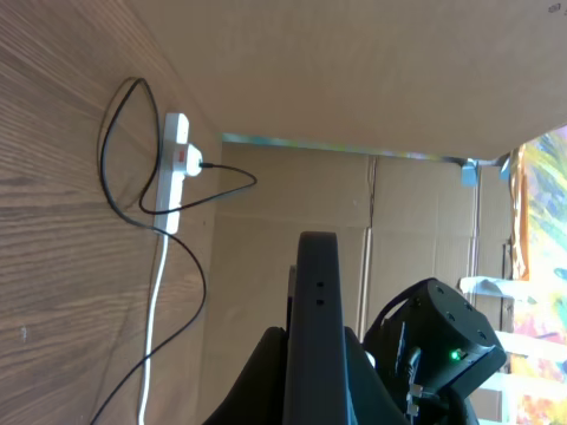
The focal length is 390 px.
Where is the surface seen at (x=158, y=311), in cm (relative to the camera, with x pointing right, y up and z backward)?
(-22.1, -17.6, -69.1)

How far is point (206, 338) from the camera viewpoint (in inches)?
42.64

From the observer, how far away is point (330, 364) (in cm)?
7.1

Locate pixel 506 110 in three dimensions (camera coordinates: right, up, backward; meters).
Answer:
(0.426, 0.196, -0.714)

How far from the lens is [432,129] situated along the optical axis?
85.9cm

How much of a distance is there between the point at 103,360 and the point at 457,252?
943mm

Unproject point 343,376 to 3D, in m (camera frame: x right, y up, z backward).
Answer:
(0.010, -0.029, -0.066)

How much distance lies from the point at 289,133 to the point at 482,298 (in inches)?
28.15

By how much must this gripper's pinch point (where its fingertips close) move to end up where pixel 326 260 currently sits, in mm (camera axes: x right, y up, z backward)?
(8, 22, -3)

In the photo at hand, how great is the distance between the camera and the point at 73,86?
1.294ft

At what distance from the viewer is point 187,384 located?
3.054ft

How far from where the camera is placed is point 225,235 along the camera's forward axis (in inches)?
43.71

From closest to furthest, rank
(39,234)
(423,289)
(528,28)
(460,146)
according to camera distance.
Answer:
(423,289), (39,234), (528,28), (460,146)

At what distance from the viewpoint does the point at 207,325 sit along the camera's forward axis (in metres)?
1.086

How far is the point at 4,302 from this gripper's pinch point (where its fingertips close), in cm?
32.9

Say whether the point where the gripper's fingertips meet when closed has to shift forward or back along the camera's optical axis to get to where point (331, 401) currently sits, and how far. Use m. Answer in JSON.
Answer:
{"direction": "back", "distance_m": 0.034}

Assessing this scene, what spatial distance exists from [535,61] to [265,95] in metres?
0.463

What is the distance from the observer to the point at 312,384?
0.064 metres

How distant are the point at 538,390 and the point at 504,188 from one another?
583mm

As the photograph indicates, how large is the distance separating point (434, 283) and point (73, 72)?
392 millimetres

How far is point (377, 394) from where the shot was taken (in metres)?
0.061

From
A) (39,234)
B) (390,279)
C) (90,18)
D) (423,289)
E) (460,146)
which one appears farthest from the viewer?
(390,279)

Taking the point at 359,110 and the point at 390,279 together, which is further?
the point at 390,279

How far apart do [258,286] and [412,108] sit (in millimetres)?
630

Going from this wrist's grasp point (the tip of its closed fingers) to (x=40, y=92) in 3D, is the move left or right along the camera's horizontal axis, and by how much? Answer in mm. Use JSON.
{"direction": "left", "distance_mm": 218}

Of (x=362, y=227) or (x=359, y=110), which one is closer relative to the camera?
(x=359, y=110)
